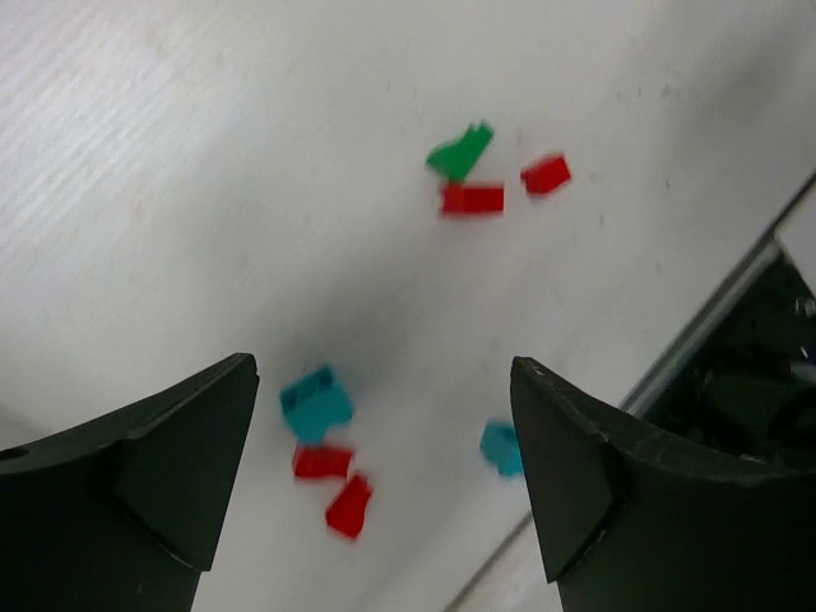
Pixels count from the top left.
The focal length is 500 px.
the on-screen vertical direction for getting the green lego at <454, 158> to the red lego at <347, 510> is down
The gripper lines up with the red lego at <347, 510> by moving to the left.
